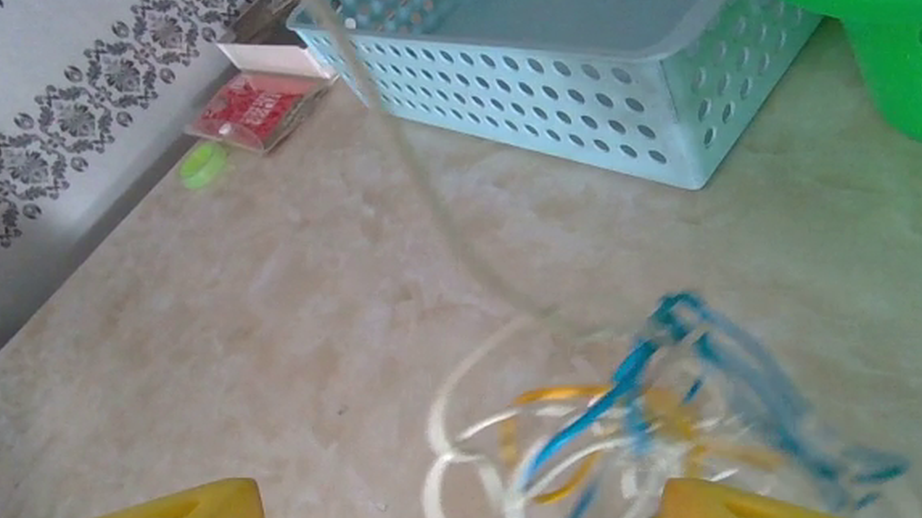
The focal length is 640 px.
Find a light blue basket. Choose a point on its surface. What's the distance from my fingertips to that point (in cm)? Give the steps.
Where the fingertips would meet: at (463, 511), depth ≈ 9.3 cm
Light blue basket: at (578, 20), depth ≈ 39.5 cm
Forward = object depth - fingertip depth = 39.5 - 9.3 = 30.2 cm
Right of the fingertips ≈ 7.4 cm
Down from the fingertips ≈ -19.3 cm
Distance = √(forward² + right² + down²) = √(30.2² + 7.4² + (-19.3)²) = 36.6 cm
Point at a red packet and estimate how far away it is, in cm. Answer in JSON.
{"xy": [256, 108], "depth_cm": 54.7}
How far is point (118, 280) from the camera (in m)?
0.503
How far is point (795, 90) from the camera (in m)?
0.283
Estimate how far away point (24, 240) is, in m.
0.582
